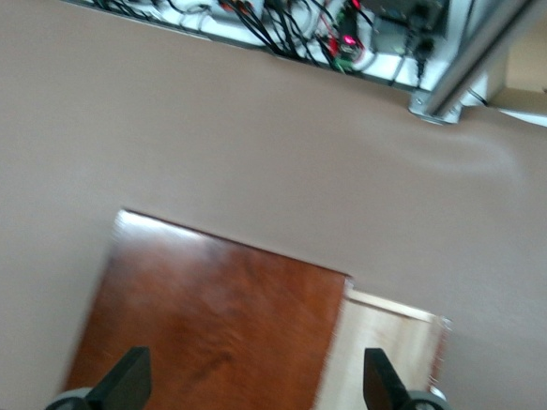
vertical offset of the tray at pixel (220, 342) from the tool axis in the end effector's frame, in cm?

For the arm to point straight at the tray at pixel (220, 342), its up/down shift in gripper coordinates is 7.1 centimetres down.

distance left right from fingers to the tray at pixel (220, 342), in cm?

Centering the tool tip on the tray at pixel (220, 342) calls for a sideways translation of 5.0 centimetres left.

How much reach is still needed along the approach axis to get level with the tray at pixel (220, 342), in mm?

Along the tool axis, the tray at pixel (220, 342) sits beyond the tool tip by 199 millimetres.

